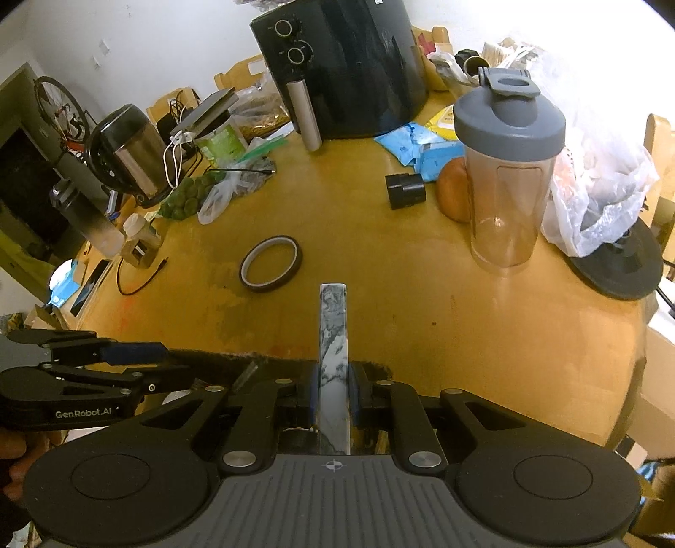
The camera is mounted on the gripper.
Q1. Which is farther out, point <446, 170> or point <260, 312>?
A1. point <260, 312>

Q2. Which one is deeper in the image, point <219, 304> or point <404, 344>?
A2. point <219, 304>

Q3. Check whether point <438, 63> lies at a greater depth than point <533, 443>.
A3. yes

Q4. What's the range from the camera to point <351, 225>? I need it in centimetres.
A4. approx. 41.0 centimetres

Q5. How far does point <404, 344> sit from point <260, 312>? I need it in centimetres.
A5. approx. 17.7 centimetres

